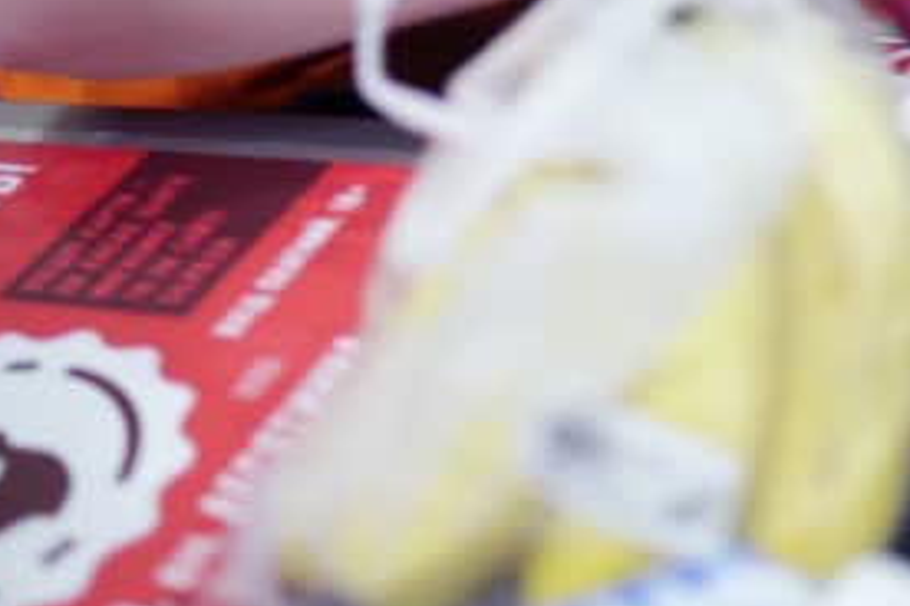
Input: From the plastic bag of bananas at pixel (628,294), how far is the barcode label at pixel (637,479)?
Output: About 5.3 cm
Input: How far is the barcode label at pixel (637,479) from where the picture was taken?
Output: About 73.3 cm
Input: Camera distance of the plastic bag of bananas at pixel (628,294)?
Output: About 73.1 cm
